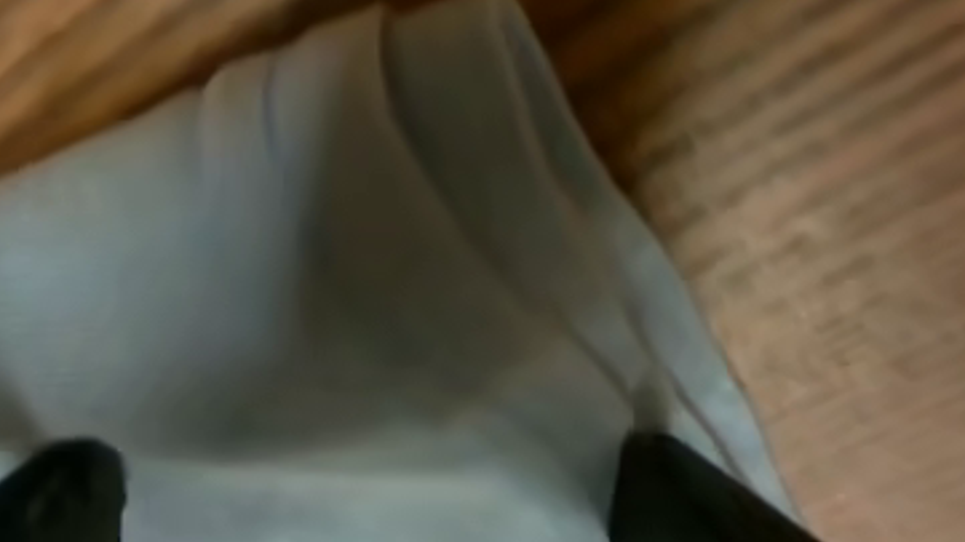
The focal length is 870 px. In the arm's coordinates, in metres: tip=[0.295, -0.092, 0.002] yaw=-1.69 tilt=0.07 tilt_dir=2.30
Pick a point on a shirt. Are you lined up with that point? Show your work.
Shirt: pixel (322, 271)
Where the gripper would land: (365, 459)
Offset right in the image: about -0.004 m
Offset up in the image: about 0.024 m
Image right, in the arm's axes = (cos(yaw), sin(yaw)) = (cos(-1.69), sin(-1.69)) = (-0.119, -0.993)
Image up, in the arm's axes = (-sin(yaw), cos(yaw)) = (0.993, -0.119)
Move = offset right * image right + offset up * image up = -0.004 * (-0.119, -0.993) + 0.024 * (0.993, -0.119) = (0.024, 0.001) m
Goal = tip + move = (0.295, -0.092) + (0.024, 0.001) = (0.319, -0.091) m
Length of the move = sqrt(0.024^2 + 0.001^2) = 0.024 m
Lined up (within 0.02 m)? 0.024 >= 0.02, so no
